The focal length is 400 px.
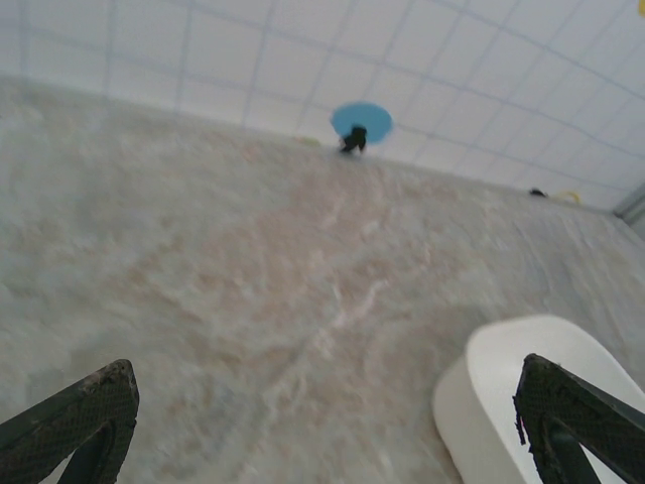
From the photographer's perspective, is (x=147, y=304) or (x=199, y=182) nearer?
(x=147, y=304)

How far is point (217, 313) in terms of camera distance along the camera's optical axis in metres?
0.287

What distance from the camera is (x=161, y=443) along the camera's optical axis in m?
0.218

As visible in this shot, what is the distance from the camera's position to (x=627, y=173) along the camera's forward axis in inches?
28.68

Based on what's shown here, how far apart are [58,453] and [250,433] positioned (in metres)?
0.188

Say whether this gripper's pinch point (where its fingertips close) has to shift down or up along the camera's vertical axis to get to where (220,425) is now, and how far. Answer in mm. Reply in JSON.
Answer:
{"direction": "down", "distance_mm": 76}

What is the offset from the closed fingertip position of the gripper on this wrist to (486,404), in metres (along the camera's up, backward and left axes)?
(-0.064, -0.141, -0.098)

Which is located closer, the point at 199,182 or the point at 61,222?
the point at 61,222

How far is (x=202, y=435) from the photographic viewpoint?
0.229 metres

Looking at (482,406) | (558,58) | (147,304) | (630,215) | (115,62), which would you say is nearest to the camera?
(482,406)

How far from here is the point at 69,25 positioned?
14.92 inches

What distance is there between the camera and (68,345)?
23.4 cm

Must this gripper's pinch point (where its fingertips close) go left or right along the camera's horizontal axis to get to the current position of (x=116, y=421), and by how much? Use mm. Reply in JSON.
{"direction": "left", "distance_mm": 46}

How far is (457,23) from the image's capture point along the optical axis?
1.499 ft

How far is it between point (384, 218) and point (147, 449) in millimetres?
320

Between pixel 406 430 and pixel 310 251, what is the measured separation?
0.169m

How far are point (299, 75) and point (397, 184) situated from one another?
0.181m

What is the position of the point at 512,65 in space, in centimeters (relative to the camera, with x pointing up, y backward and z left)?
(23.4, -51.2, -25.1)

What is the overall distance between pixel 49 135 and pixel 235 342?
0.825ft

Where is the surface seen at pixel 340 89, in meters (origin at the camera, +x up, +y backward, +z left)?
(0.192, -0.489, -0.023)

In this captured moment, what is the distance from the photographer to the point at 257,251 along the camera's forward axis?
34.2 cm

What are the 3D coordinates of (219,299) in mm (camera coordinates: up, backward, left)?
(-42, -295, 76)

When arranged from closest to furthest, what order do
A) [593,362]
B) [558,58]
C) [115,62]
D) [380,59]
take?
[593,362]
[115,62]
[380,59]
[558,58]

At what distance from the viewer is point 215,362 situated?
261 mm

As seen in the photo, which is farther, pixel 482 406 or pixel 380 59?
pixel 380 59

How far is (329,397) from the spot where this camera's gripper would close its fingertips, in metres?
0.194

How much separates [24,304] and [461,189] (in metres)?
0.522
